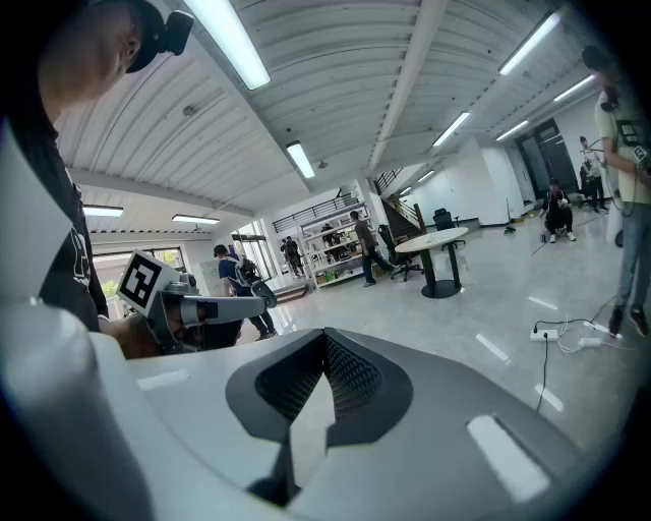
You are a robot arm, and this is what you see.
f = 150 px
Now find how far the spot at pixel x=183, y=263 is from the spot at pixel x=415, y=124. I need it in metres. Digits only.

7.03

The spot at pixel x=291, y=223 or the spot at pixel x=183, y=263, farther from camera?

spot at pixel x=291, y=223

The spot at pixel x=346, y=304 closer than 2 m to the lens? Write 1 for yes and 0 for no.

0

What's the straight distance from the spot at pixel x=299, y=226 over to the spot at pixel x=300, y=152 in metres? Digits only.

2.14

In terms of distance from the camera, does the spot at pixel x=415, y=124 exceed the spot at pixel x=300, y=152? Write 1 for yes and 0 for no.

1

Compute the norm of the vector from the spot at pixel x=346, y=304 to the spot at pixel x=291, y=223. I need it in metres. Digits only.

4.30

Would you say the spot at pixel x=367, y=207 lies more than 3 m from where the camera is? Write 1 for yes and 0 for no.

1

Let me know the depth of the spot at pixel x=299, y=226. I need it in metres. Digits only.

3.98

